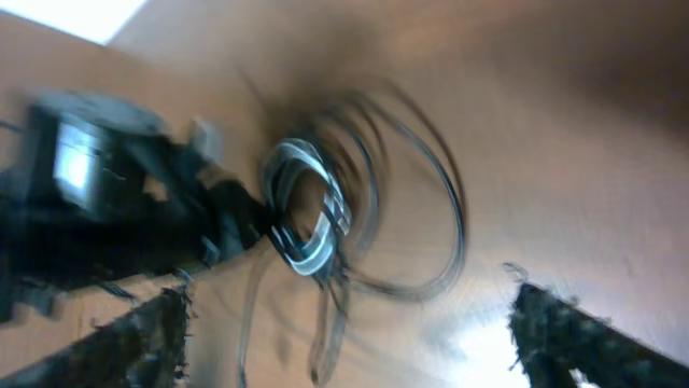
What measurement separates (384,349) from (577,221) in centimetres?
17.6

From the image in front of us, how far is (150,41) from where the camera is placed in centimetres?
70.7

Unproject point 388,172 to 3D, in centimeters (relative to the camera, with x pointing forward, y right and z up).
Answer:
(30.6, 4.1, 1.7)

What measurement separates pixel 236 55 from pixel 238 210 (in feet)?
0.965

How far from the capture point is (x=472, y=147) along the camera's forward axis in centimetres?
26.0

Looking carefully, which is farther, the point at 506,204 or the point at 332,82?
the point at 332,82

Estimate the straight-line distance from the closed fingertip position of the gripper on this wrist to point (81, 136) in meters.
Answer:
0.176

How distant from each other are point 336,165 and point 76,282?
0.222m

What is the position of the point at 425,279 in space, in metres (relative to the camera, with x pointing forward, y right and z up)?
(0.274, 0.066, -0.068)

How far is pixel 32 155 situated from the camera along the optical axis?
0.183 metres

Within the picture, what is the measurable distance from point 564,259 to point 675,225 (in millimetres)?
55

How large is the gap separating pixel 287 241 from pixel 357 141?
0.442 feet

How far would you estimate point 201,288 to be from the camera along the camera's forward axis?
19.26 inches

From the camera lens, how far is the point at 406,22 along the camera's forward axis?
12.07 inches

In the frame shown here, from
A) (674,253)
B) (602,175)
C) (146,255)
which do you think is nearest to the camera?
(674,253)

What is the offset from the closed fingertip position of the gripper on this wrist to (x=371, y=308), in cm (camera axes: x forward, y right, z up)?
(20.9, 2.7, -6.6)

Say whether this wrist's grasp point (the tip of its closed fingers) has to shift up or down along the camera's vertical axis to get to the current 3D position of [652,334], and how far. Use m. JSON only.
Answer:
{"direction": "down", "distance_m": 0.042}

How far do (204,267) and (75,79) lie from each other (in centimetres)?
87.5

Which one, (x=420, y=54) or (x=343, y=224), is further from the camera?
(x=343, y=224)

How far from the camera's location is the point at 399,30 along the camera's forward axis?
31.0cm

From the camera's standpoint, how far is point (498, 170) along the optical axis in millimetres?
245

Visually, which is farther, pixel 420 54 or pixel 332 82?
pixel 332 82

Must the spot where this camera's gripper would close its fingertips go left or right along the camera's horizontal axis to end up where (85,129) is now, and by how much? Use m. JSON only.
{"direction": "left", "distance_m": 0.135}

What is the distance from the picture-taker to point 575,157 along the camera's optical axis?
0.216 metres

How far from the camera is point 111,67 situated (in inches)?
33.91

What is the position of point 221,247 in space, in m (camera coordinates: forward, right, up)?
(0.282, -0.097, -0.044)

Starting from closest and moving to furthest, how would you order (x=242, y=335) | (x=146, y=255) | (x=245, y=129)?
(x=146, y=255), (x=242, y=335), (x=245, y=129)
